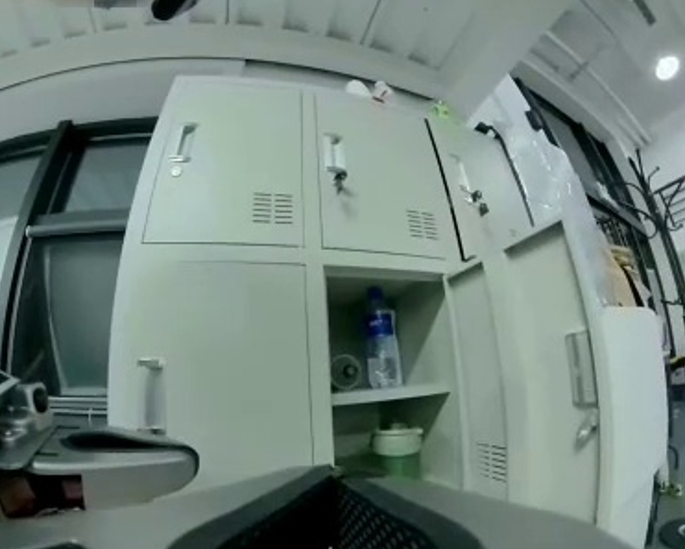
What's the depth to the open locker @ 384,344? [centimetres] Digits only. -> 60.5
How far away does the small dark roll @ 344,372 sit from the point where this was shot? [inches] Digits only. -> 24.2
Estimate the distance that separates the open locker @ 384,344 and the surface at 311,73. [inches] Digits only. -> 58.2
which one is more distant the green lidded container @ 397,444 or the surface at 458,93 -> surface at 458,93
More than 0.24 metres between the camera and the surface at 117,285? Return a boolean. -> True
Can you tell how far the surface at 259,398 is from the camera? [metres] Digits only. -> 0.348
